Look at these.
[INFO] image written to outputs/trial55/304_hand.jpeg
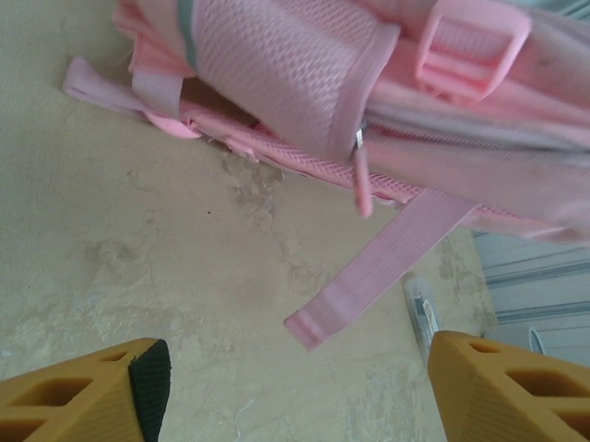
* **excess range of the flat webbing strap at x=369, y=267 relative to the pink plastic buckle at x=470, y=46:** 50mm
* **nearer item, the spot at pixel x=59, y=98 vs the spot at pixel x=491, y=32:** the spot at pixel x=491, y=32
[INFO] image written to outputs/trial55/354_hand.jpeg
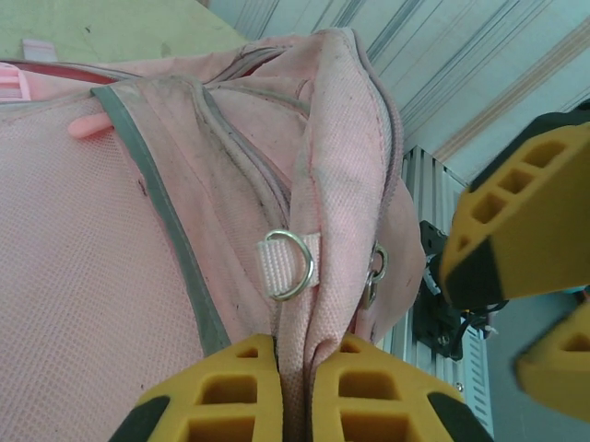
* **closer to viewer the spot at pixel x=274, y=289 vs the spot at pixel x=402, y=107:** the spot at pixel x=274, y=289
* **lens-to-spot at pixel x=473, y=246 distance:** 110mm
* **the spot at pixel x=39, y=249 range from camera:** 191mm
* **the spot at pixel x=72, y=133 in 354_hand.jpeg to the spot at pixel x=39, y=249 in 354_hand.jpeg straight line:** 81mm
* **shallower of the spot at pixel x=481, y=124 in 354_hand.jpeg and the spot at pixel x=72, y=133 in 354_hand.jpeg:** the spot at pixel x=72, y=133 in 354_hand.jpeg
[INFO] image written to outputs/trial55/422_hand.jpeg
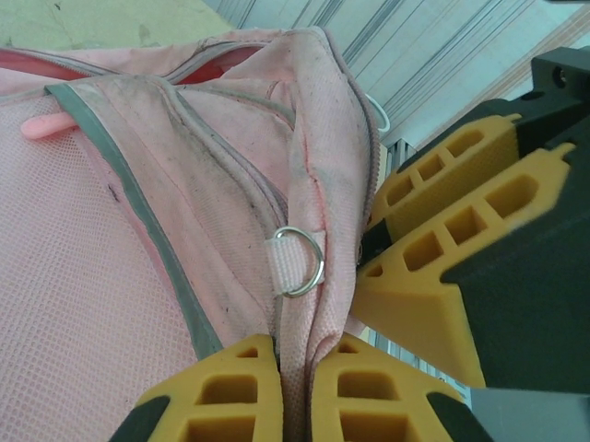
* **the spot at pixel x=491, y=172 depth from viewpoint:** 99mm
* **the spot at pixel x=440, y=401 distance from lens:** 60mm
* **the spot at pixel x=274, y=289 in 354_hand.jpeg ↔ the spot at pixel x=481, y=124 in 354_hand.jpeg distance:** 683mm
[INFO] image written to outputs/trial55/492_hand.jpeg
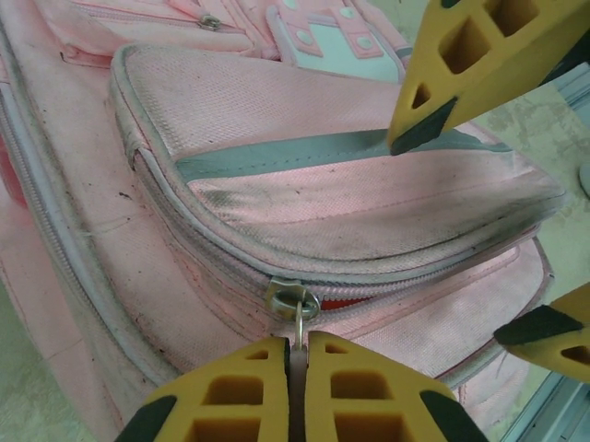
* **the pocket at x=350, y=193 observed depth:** 113mm
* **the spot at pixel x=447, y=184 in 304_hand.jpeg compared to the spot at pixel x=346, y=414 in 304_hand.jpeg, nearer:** the spot at pixel x=447, y=184 in 304_hand.jpeg
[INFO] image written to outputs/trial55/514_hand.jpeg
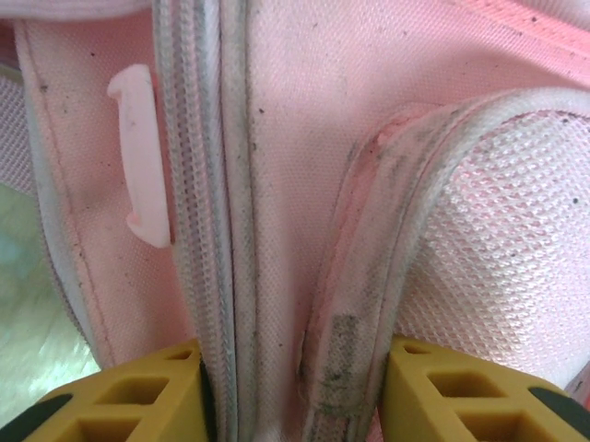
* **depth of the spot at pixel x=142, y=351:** 97mm
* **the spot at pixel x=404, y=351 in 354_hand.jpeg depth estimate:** 389mm
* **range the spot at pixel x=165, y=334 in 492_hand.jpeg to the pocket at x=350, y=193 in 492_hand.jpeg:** 70mm
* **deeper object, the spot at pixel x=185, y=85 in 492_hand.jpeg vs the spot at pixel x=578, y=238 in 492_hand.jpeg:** the spot at pixel x=578, y=238 in 492_hand.jpeg
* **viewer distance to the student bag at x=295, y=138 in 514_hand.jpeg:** 86mm
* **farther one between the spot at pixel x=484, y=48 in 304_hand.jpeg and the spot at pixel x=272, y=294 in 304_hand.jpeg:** the spot at pixel x=272, y=294 in 304_hand.jpeg
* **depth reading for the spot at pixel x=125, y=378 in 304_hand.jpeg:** 73mm
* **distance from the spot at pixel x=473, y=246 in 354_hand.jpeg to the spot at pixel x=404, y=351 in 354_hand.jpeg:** 316mm
